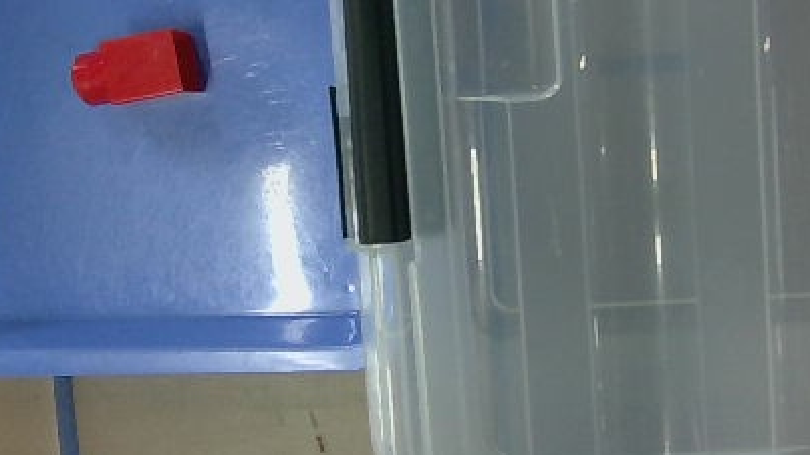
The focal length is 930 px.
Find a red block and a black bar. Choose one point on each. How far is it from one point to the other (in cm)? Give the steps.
Red block: at (150, 65), depth ~ 45.6 cm
Black bar: at (381, 212), depth ~ 31.0 cm
Offset across the image ~ 14.4 cm
Depth offset = 45.6 - 31.0 = 14.6 cm
Straight-line distance = sqrt(offset across the image**2 + depth offset**2) = sqrt(14.4**2 + 14.6**2) = 20.5 cm
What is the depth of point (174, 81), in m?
0.456
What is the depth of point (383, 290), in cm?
31.7
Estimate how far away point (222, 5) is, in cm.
48.2
